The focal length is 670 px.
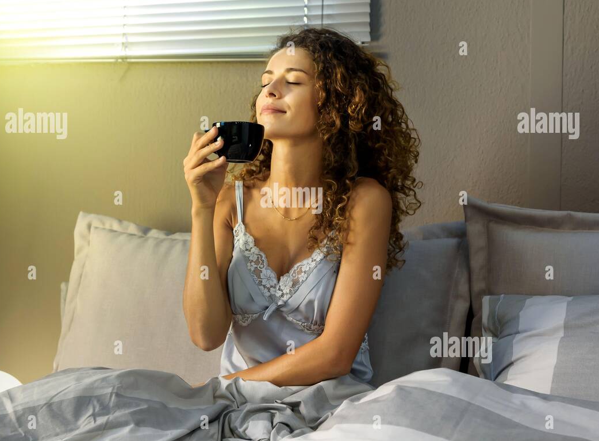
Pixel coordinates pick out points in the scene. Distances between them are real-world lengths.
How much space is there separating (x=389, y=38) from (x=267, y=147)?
553mm

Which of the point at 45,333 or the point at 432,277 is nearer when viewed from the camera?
the point at 432,277

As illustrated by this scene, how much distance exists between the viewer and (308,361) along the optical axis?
4.52 feet

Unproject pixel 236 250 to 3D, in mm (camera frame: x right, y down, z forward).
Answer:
(-142, 69, 1515)

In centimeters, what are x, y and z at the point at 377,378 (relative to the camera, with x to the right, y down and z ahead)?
(18, 37, 158)

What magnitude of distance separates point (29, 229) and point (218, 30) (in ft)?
2.93

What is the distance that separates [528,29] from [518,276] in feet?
2.45

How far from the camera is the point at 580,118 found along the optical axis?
1895mm

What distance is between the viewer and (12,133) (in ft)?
7.21

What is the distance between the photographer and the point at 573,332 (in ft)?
4.48

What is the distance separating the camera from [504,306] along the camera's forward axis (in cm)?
155

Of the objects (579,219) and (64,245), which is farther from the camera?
(64,245)

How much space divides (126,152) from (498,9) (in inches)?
47.0

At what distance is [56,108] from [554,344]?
1642mm

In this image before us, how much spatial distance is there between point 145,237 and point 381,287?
67 centimetres

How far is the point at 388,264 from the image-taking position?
5.28 feet

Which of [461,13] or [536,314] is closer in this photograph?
[536,314]

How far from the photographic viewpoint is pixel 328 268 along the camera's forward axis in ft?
4.85

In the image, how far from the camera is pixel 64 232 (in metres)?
2.17

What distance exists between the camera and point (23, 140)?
7.19 ft

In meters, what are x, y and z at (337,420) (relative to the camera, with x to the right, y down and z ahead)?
(0.06, 0.31, 1.05)
